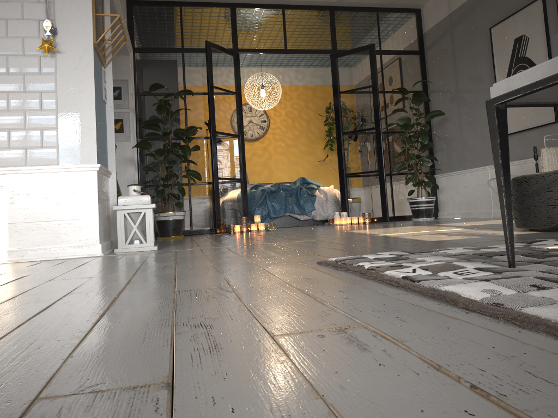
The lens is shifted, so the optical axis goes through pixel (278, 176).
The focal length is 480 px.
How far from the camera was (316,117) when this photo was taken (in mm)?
9241

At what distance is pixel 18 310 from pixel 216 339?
678mm

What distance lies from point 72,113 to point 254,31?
3.71 metres

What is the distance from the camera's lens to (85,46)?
3.19 meters

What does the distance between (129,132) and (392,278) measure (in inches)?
199

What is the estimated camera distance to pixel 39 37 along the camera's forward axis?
3137 millimetres

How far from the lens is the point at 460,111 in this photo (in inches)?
239

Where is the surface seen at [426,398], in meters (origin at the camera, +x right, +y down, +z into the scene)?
(0.15, 0.23, 0.50)

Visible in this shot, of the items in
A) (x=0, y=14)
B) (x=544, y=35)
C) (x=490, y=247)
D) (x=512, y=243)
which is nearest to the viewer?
(x=512, y=243)

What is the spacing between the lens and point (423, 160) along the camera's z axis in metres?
6.00

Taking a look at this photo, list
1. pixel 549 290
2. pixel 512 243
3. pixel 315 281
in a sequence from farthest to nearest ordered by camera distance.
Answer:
pixel 315 281 > pixel 512 243 > pixel 549 290

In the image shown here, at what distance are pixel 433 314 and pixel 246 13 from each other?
19.8 feet

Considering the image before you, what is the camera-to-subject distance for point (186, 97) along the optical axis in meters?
6.10

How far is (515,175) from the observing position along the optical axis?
4.71 meters

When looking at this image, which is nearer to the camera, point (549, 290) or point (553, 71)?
point (549, 290)

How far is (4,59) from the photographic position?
3.07 m

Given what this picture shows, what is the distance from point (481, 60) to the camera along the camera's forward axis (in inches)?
220

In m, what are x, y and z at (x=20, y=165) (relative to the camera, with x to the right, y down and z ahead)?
(-1.63, -0.07, 3.04)

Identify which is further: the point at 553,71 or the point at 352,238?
the point at 352,238

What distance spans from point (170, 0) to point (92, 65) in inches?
132

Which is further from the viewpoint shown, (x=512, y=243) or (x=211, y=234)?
(x=211, y=234)

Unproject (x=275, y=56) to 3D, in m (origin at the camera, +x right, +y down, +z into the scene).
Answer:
(-0.06, -2.11, 8.54)

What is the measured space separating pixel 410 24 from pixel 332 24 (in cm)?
117
